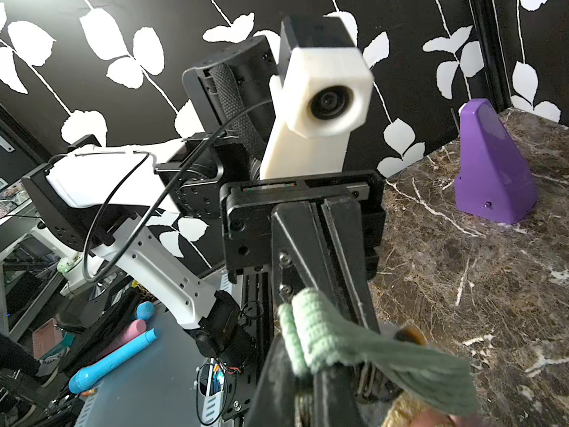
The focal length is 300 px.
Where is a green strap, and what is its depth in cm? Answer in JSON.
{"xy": [323, 340], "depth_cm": 8.1}
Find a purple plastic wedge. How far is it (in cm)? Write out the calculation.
Location: (495, 187)
Edges: (493, 220), (501, 122)
Size in pixels = sqrt((501 - 493)^2 + (220 - 122)^2) = 98 px
Real size ≈ 16.2 cm
Distance = focal length * real size / size in pixels = 300 * 16.2 / 98 = 49.6 cm
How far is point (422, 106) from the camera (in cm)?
75.9
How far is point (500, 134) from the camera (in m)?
0.474
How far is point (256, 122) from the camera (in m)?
0.203
